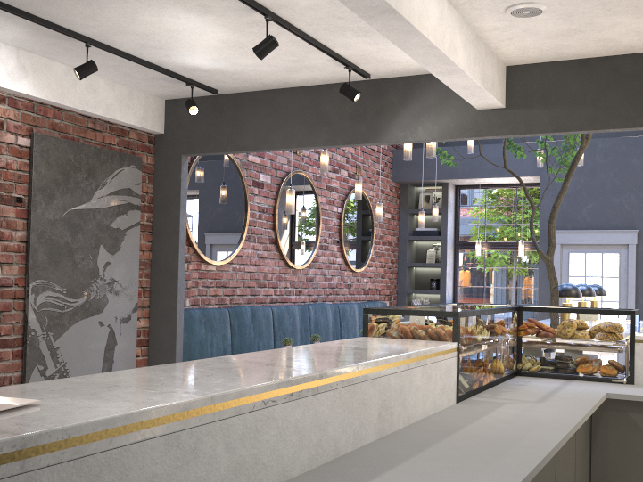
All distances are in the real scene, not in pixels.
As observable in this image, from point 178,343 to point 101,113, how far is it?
206 cm

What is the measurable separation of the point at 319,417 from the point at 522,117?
373 cm

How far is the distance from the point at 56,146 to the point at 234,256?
8.73 feet

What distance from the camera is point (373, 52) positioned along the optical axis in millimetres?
5421

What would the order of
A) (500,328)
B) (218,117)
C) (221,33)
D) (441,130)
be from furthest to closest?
1. (218,117)
2. (441,130)
3. (221,33)
4. (500,328)

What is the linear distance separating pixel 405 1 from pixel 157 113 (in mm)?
3606

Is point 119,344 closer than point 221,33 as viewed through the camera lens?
No

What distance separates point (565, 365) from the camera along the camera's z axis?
16.5ft

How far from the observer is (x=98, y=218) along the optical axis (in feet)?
20.7

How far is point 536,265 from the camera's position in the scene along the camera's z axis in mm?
12123

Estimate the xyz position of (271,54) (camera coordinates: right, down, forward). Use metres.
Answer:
(-0.35, -1.30, 5.53)

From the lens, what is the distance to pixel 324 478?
7.67ft

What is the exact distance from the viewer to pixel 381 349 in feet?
11.1

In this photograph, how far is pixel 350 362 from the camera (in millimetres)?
2822

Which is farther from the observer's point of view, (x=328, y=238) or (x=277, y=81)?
(x=328, y=238)

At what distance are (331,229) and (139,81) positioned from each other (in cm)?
448

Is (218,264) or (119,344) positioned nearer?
(119,344)

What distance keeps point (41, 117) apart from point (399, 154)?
7.33m

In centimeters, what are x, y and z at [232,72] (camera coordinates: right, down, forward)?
(-68, -128, 603)

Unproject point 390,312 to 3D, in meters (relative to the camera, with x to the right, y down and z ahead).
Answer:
(0.35, 0.37, 4.07)

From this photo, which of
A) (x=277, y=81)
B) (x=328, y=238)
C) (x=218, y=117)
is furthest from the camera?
(x=328, y=238)

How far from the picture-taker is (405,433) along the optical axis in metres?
3.08

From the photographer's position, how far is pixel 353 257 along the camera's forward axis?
10997 mm
